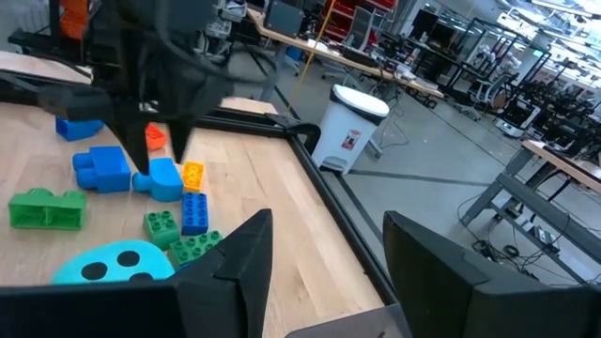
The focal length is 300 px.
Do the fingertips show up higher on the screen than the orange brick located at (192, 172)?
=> no
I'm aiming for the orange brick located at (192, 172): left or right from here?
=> left
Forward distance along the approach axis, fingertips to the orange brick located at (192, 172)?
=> 340 mm
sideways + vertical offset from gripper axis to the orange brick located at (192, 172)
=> left: 179 mm / down: 110 mm
